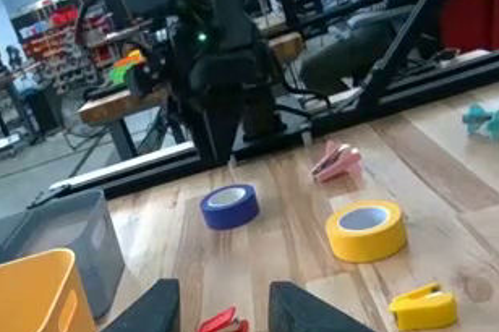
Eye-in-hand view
If this photo were rotated a quarter turn counterclockwise, would the blue tape roll end up below or above the pink stapler remover? Return JSON.
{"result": "below"}
Swinging the camera left or right would put the pink stapler remover closer to the centre of view. Which is it? Return JSON.
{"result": "right"}
